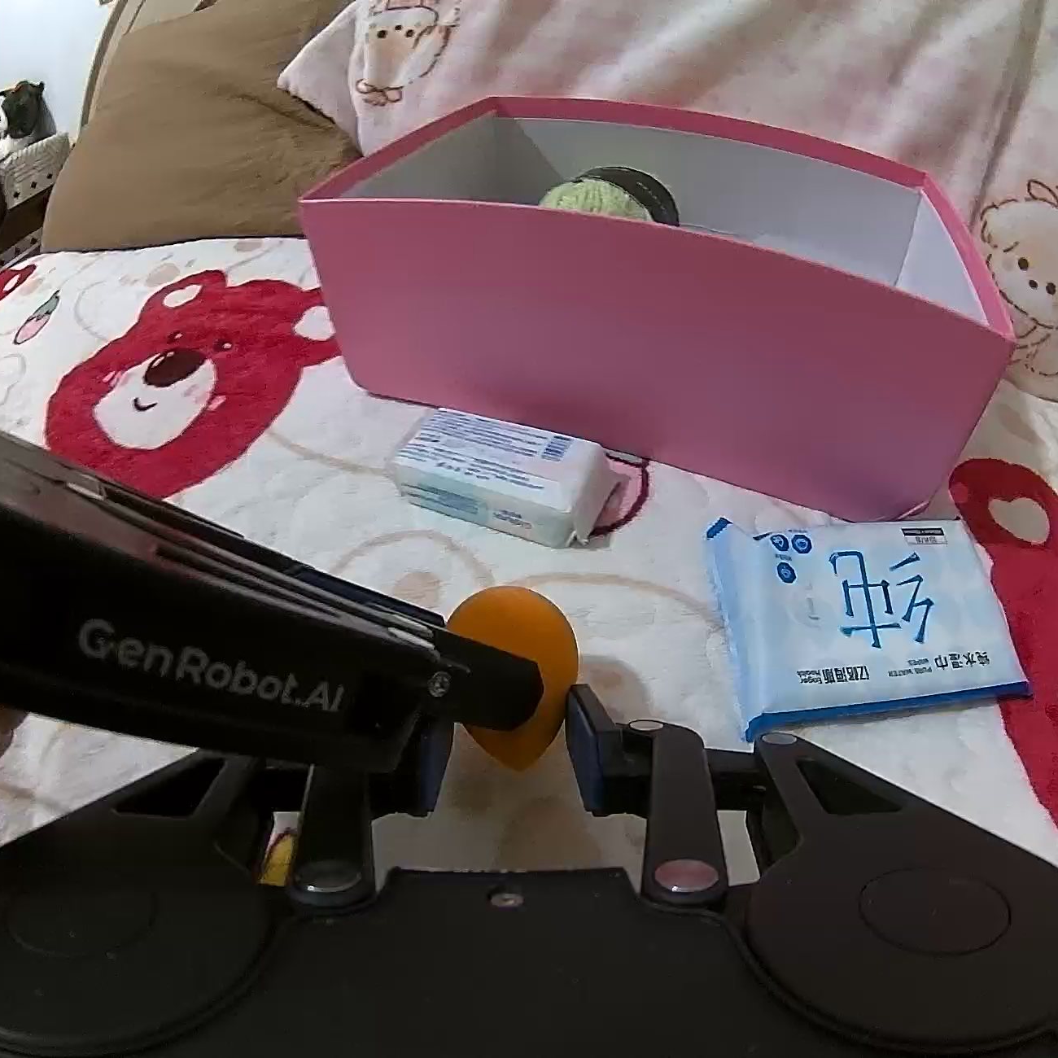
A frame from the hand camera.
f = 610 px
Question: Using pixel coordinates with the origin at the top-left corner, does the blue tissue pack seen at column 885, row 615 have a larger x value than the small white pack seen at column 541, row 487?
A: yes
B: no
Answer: A: yes

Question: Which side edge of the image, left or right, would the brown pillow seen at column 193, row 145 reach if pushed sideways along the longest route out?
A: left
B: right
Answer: B: right

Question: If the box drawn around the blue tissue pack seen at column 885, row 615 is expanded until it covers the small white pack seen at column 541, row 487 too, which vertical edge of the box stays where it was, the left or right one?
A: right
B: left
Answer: A: right

